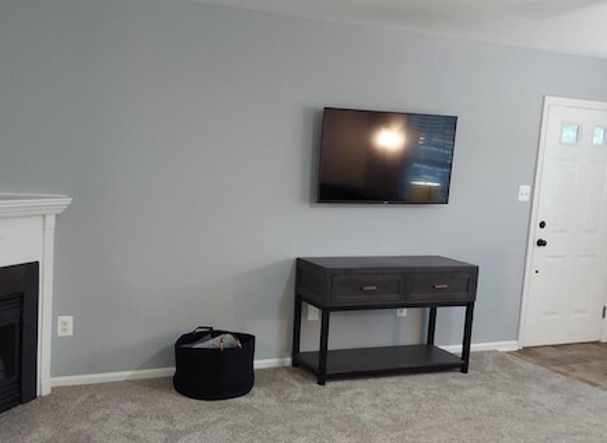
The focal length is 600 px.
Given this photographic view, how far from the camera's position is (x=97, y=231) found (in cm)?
344

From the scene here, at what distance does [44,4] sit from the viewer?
3.21 metres

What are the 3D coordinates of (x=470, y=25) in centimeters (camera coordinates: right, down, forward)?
(106, -124, 394)

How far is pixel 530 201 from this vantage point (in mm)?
4753

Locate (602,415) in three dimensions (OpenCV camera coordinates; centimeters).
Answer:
(174, 114, 359)

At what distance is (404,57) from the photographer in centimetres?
417

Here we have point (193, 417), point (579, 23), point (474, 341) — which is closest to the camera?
point (193, 417)

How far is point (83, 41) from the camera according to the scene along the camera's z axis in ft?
10.9

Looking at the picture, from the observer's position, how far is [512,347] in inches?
190

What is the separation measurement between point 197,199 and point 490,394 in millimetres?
2180

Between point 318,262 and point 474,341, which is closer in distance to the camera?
point 318,262

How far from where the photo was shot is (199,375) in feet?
11.0

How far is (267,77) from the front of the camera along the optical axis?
3.79 meters

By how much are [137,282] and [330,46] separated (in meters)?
1.94

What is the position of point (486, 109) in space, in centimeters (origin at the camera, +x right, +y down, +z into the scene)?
(132, -81, 448)

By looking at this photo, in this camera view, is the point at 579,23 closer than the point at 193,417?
No

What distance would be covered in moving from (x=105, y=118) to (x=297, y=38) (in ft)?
4.27

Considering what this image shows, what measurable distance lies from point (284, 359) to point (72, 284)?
1485 millimetres

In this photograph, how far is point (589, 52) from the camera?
15.2ft

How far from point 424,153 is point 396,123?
1.01 feet

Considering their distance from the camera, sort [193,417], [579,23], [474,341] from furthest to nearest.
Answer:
[474,341]
[579,23]
[193,417]

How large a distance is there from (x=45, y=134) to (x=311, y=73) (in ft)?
5.48

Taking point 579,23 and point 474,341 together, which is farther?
point 474,341
